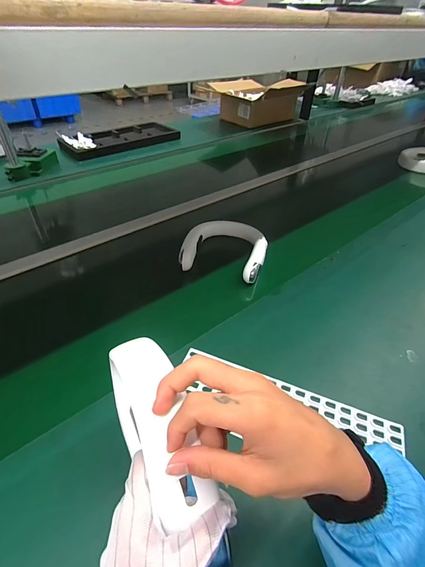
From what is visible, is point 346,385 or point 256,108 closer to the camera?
point 346,385

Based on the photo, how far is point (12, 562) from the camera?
12.90 inches

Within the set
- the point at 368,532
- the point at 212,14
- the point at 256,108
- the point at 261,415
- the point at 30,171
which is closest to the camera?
the point at 261,415

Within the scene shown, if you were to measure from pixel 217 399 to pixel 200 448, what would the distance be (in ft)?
0.130

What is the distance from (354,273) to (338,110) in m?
1.785

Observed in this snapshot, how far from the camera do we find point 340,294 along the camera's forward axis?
2.143 ft

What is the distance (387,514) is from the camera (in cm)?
22.5

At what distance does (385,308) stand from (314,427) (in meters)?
0.524

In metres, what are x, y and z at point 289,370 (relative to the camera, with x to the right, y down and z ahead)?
(0.138, 0.155, 0.544)

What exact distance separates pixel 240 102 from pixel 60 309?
1.366 meters

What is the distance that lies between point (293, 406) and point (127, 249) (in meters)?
1.429

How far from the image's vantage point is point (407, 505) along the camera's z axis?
22.9cm

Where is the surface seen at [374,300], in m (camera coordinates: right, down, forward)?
(0.347, 0.036, 0.652)

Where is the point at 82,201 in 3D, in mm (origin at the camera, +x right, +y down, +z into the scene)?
(-566, -354, 1326)

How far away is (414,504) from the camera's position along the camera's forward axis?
22.9cm

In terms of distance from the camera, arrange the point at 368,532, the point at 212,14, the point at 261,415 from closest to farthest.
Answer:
the point at 261,415 < the point at 368,532 < the point at 212,14

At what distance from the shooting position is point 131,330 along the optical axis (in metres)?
0.622

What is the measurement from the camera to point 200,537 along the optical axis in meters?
0.200

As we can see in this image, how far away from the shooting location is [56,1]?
0.206 m

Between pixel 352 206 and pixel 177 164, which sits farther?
pixel 177 164

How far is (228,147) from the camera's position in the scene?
160.3cm

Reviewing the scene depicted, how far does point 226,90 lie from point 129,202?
0.812 metres

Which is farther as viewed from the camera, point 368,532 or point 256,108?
point 256,108
